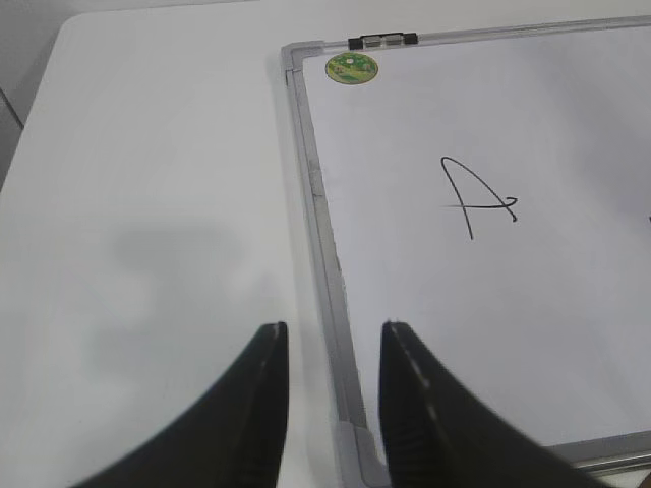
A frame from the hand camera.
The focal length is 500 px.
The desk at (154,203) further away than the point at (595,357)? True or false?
true

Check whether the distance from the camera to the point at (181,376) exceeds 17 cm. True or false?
true

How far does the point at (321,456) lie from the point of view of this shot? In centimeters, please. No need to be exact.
About 30 cm.

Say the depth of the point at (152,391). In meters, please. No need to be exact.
The depth is 0.32 m.

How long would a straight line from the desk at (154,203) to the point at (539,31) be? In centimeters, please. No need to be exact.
Close to 47 cm.

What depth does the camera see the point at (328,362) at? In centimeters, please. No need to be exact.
It's roughly 33 cm from the lens.

